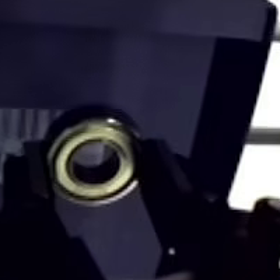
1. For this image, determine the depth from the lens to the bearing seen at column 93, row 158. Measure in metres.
0.192 metres
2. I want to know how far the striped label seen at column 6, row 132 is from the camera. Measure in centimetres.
20.7 centimetres
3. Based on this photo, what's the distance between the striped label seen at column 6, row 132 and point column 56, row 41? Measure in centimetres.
4.3 centimetres
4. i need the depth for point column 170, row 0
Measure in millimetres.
173 millimetres
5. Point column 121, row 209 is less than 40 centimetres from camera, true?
Yes
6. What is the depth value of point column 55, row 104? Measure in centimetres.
20.6 centimetres
